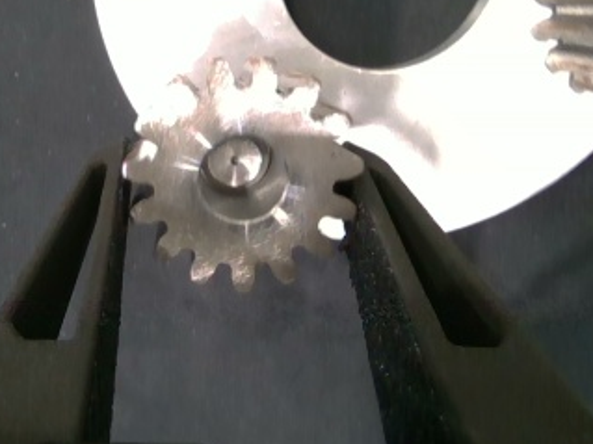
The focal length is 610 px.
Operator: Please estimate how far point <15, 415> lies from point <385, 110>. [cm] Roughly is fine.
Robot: 12 centimetres.
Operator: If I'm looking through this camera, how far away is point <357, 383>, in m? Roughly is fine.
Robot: 0.19 metres.
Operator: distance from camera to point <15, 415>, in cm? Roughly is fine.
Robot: 7 centimetres.
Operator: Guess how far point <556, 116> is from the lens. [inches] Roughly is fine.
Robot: 6 inches.
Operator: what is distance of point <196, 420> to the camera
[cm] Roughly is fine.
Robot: 19 centimetres.
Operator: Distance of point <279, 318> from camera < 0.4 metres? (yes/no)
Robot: Yes.
